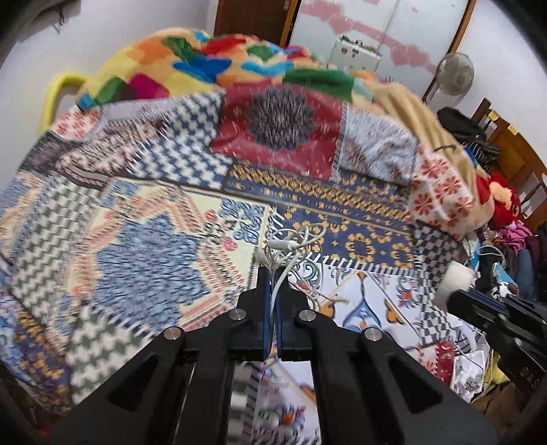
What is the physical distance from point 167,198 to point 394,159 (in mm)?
378

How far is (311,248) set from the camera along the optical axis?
23.2cm

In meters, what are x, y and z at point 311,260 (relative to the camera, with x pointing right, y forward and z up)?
(0.040, 0.224, -0.043)

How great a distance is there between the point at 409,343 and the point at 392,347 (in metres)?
0.20

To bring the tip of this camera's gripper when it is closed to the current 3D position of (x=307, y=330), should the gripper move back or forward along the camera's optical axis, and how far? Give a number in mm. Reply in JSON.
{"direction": "back", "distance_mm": 58}

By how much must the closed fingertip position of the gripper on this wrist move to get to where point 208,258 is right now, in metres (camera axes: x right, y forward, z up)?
(-0.066, 0.073, -0.003)

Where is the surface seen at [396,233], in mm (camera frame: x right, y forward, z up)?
(178, 270, -19)

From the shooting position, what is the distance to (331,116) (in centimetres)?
32.0

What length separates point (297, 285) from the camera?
0.675 ft

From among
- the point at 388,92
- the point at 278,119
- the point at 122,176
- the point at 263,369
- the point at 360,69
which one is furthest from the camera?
the point at 360,69

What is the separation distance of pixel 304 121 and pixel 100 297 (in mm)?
380

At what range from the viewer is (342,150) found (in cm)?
33.2

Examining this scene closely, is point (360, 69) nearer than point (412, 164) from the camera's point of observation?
No

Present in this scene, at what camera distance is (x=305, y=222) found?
0.25 m

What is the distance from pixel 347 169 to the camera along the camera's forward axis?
34.4 centimetres

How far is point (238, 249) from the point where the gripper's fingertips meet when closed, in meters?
0.09

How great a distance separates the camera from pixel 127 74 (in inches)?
13.38

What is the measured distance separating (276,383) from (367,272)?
0.522 ft

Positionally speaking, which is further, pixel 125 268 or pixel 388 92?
pixel 388 92

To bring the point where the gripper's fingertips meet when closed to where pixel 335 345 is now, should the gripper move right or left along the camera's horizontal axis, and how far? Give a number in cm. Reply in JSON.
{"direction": "right", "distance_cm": 2.2}

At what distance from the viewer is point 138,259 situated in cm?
18.5

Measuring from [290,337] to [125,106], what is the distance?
1.814ft

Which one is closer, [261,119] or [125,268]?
[125,268]

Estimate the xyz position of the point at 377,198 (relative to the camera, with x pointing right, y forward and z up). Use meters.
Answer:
(0.174, 0.321, 0.039)

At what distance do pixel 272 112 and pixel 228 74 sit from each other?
23.9cm

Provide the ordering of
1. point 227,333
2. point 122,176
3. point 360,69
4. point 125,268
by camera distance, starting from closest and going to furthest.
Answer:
point 227,333 < point 125,268 < point 122,176 < point 360,69

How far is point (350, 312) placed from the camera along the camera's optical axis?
197 millimetres
